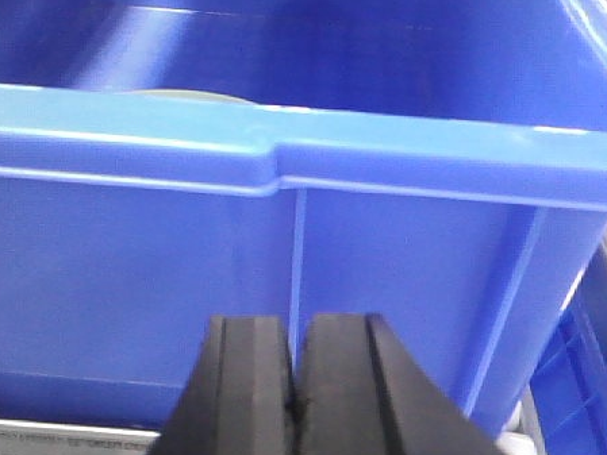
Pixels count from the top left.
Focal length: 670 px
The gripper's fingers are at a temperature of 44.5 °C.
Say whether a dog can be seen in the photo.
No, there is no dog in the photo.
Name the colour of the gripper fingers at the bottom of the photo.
The gripper fingers are dark grey.
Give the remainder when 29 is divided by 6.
Five
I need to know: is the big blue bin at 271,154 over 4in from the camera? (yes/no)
yes
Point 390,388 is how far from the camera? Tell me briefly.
About 3.6in.
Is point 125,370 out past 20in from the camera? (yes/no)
no
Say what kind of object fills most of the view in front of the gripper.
A plastic bin
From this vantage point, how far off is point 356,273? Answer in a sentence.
It's roughly 8.6in from the lens.
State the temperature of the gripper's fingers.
The gripper's fingers are at 44.5 °C.
